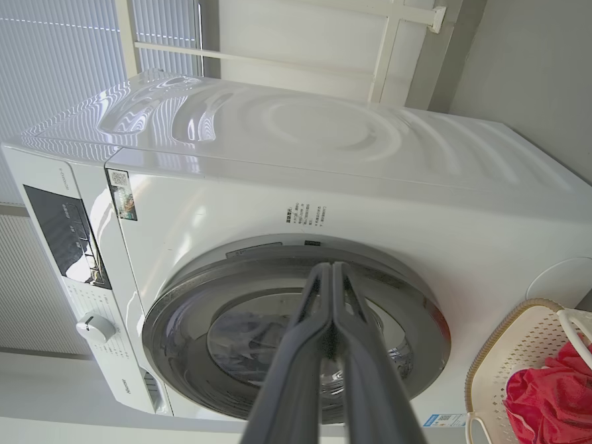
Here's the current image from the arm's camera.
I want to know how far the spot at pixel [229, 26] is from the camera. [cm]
about 124 cm
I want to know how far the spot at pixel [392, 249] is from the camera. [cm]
about 44 cm
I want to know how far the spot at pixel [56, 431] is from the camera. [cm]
about 179 cm
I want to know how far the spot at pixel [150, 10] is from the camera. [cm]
about 123 cm
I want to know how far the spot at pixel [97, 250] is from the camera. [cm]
about 48 cm
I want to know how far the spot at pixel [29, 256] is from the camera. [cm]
about 177 cm
